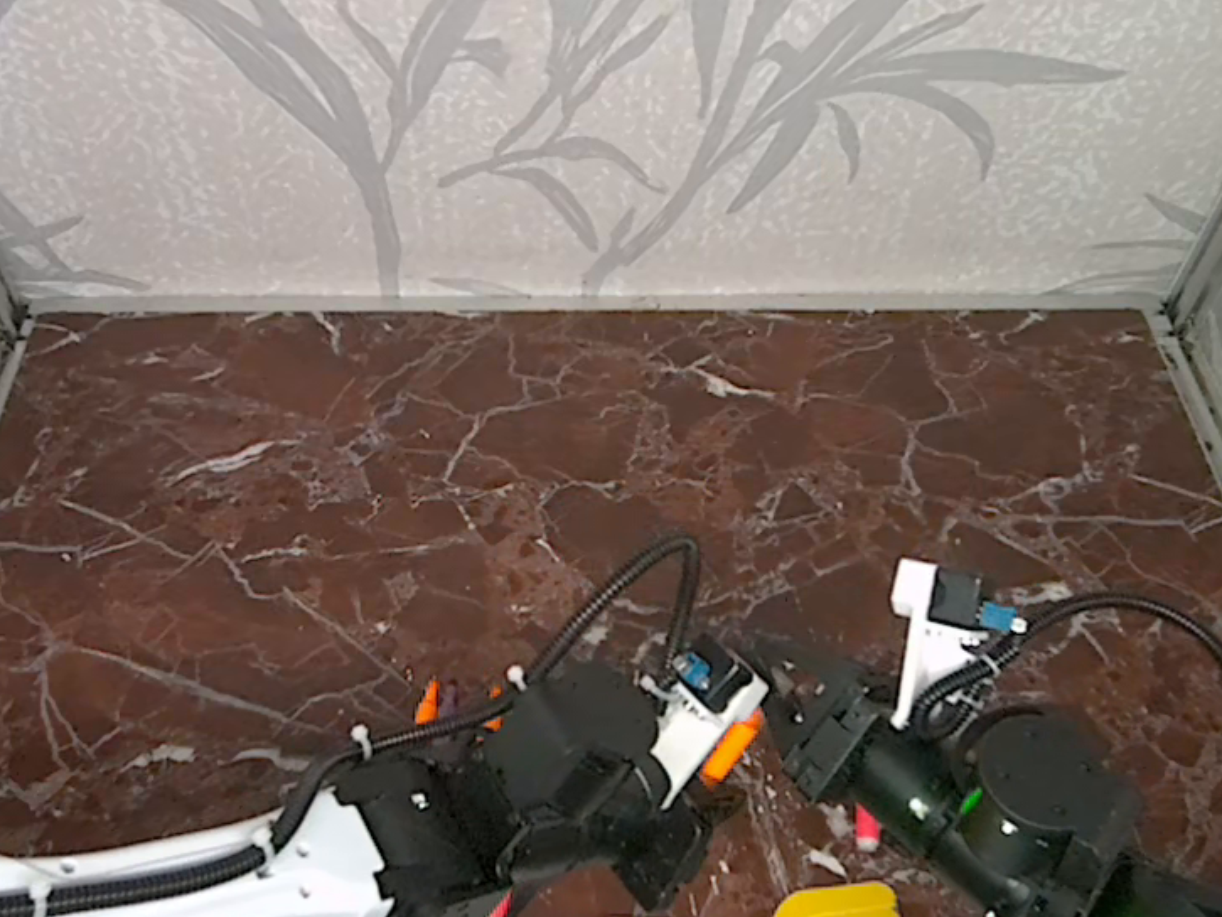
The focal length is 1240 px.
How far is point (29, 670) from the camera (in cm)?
98.6
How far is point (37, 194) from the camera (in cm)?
117.0
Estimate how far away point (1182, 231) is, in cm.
122.3
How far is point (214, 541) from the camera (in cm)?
106.1
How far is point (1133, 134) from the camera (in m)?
1.14
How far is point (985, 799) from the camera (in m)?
0.58
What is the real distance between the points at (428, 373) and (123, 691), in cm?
40.0
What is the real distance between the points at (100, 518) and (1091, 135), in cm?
95.7
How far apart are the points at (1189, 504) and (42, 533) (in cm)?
100.1
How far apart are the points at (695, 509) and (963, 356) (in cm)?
33.0
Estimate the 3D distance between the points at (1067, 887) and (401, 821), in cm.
31.2
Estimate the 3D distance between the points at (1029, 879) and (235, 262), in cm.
92.1
